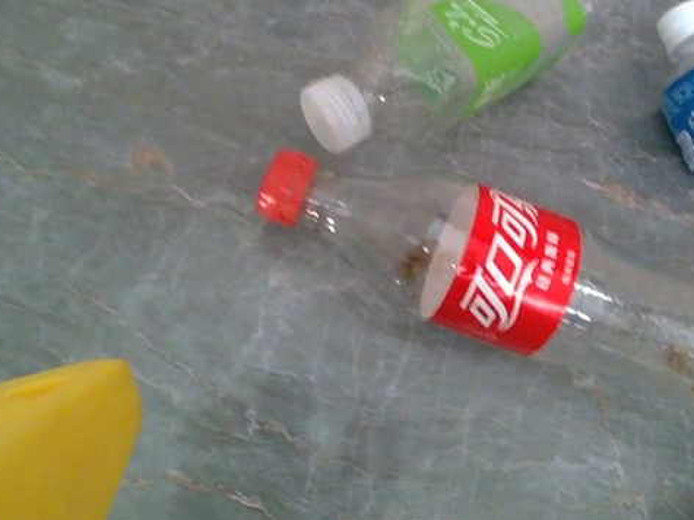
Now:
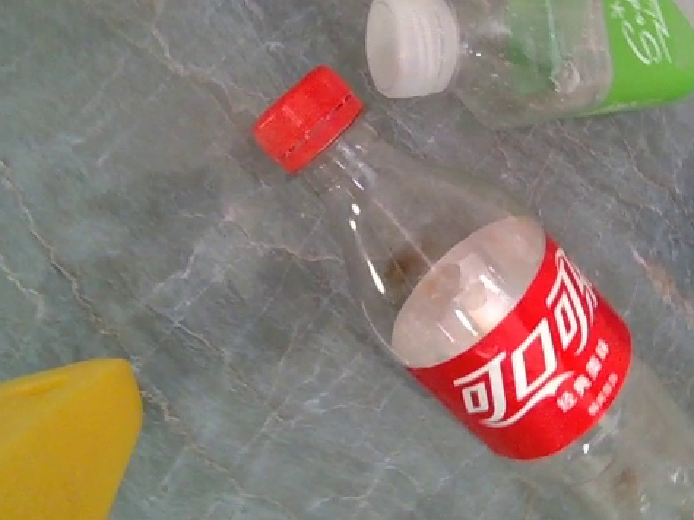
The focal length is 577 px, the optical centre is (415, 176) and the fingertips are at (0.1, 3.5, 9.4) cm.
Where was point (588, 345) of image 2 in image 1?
[539, 238]
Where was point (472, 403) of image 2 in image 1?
[483, 317]
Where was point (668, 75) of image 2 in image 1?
[512, 46]
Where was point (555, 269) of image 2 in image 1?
[492, 200]
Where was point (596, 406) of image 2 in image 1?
[567, 277]
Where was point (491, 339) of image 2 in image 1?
[466, 262]
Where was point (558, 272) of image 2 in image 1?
[495, 201]
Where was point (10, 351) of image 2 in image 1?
[166, 431]
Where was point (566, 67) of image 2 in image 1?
[436, 74]
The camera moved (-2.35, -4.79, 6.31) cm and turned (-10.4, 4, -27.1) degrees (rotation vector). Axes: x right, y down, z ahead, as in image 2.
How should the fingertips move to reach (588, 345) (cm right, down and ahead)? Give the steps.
Match in image 1: (539, 238)
Lens distortion: small
Without the rotation = (539, 238) rotated by (10.4, -4, 27.1) degrees = (481, 176)
Shift in y = 176 - 345 = -169 px
Pixels from centre = 176 - 176 = 0 px
Depth = (focal length · move down - pixels from centre · move ahead) / shift = (577 · (-4.79) - 0 · 6.31) / (-169) = (-2763.83 - 0) / (-169) = -2763.83 / (-169) = 16.4 cm
Right of the camera = (x - centre x) · depth / focal length = (588 - 415) · 16.4 / 577 = 4.9 cm
Down from the camera = (y - centre y) · depth / focal length = (345 - 176) · 16.4 / 577 = 4.8 cm
From the fingertips = (right, down, depth) - fingertips = (4.9, 4.8, 16.4) - (0.1, 3.5, 9.4) = (4.8, 1.3, 7.0) cm
Between the fingers? no
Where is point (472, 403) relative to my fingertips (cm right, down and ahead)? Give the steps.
Match in image 1: (483, 317)
Lens distortion: small
Without the rotation = (483, 317) rotated by (10.4, -4, 27.1) degrees = (397, 219)
Shift in y = 219 - 403 = -184 px
Pixels from centre = 219 - 176 = 43 px
Depth = (focal length · move down - pixels from centre · move ahead) / shift = (577 · (-4.79) - 43 · 6.31) / (-184) = (-2763.83 - 271.33) / (-184) = -3035.16 / (-184) = 16.5 cm
Right of the camera = (x - centre x) · depth / focal length = (472 - 415) · 16.5 / 577 = 1.6 cm
Down from the camera = (y - centre y) · depth / focal length = (403 - 176) · 16.5 / 577 = 6.5 cm
From the fingertips = (right, down, depth) - fingertips = (1.6, 6.5, 16.5) - (0.1, 3.5, 9.4) = (1.5, 3.0, 7.1) cm
Between the fingers? no
